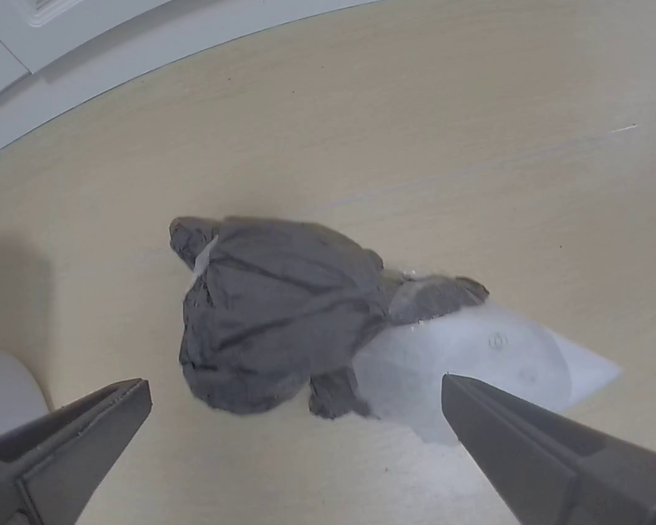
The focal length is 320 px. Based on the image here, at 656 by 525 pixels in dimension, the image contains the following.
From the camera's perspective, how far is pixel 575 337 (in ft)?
0.65

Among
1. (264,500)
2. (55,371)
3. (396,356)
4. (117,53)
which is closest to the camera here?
(396,356)

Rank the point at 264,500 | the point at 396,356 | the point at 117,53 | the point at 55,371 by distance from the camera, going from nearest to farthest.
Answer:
the point at 396,356
the point at 264,500
the point at 55,371
the point at 117,53

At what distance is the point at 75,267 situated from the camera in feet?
0.84

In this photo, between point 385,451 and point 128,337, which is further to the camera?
point 128,337

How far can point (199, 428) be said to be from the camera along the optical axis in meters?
0.20

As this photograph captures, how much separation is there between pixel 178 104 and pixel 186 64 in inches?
2.78

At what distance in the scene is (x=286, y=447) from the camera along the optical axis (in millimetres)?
197

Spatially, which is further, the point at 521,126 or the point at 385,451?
the point at 521,126

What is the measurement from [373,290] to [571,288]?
0.17m

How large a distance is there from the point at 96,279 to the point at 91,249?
0.03 meters

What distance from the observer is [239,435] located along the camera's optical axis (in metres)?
0.20

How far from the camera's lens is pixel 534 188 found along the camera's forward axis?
23.0 cm

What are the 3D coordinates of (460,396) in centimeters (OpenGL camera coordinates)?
(4.0, -4.0, -9.1)

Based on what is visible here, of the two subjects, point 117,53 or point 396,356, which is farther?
point 117,53

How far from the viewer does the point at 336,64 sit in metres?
0.29

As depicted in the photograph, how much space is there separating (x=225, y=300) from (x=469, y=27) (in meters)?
0.38

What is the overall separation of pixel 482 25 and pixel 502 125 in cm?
15.5

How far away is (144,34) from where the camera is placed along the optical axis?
0.899ft

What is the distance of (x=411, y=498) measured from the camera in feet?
0.59

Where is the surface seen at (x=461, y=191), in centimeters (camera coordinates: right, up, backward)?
(10.4, 5.2, -23.6)

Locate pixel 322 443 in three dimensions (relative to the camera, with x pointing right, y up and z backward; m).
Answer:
(-0.002, -0.117, -0.196)

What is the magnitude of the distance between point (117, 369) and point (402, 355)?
22.2 cm
